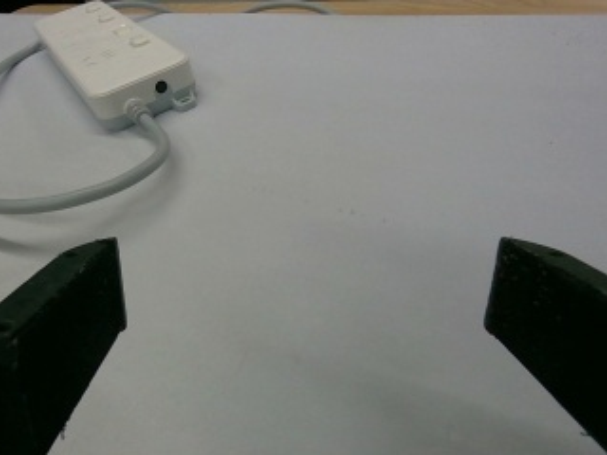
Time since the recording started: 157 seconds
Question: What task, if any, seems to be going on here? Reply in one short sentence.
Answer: The open gripper is over a white surface near a corded device, but the exact task isn't clear.

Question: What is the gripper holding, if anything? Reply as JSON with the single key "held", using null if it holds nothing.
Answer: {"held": null}

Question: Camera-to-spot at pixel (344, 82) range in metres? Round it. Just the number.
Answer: 0.28

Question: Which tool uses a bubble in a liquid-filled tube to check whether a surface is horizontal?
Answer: A spirit level

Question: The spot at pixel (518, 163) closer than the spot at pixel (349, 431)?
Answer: no

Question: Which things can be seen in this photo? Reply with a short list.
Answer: White box-shaped electrical device, grey-white cables, white surface, two dark gripper fingers

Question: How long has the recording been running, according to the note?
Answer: 157 seconds

